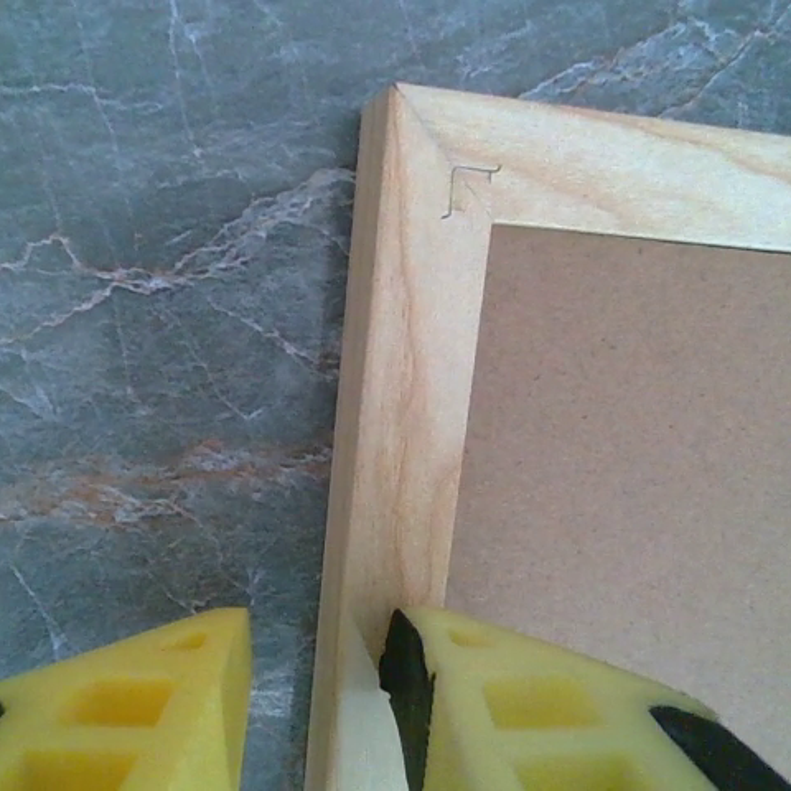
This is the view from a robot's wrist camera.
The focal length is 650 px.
From the fingertips, how would one move along the gripper's axes to arrive at the metal staple at pixel (x=452, y=185)?
A. 1.6 cm to the right, 6.0 cm down, 1.6 cm forward
B. 1.6 cm to the right, 6.0 cm up, 1.6 cm forward
Answer: B
